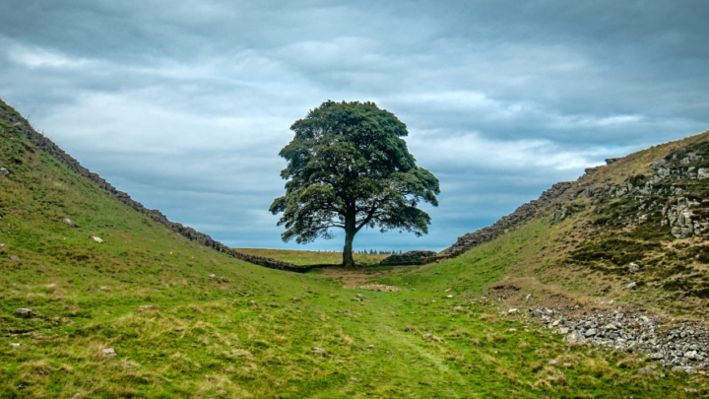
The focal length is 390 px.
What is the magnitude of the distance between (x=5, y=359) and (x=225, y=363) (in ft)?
16.2

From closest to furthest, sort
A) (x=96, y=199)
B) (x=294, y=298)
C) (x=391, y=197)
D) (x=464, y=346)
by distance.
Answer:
(x=464, y=346) < (x=294, y=298) < (x=96, y=199) < (x=391, y=197)

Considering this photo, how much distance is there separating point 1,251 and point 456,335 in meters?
20.7

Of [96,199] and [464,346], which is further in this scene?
[96,199]

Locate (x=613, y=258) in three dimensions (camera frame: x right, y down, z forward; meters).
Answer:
(13.82, 3.15, 20.77)

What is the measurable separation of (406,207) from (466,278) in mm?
13381

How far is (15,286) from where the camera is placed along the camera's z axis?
14.1 m

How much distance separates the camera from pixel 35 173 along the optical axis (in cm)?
2845

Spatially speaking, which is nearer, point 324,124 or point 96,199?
point 96,199

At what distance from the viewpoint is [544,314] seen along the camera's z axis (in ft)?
60.7

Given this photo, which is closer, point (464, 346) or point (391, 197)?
point (464, 346)

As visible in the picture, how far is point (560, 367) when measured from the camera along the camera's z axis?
13.0 m

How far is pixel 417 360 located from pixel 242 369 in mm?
6360

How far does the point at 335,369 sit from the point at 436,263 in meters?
28.8

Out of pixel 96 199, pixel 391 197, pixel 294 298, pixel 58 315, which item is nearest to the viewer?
pixel 58 315

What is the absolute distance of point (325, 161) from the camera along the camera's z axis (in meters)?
40.6

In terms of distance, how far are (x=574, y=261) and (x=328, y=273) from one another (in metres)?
22.3

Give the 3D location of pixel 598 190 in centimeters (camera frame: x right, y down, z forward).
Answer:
(2141, -78, 3425)

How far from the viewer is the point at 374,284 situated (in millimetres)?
32719

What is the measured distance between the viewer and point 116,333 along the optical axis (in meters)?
11.6

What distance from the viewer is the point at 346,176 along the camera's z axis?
42031 mm

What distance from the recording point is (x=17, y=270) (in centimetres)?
1625

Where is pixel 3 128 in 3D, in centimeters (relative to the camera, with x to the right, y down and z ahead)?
(-2823, -570, 3136)
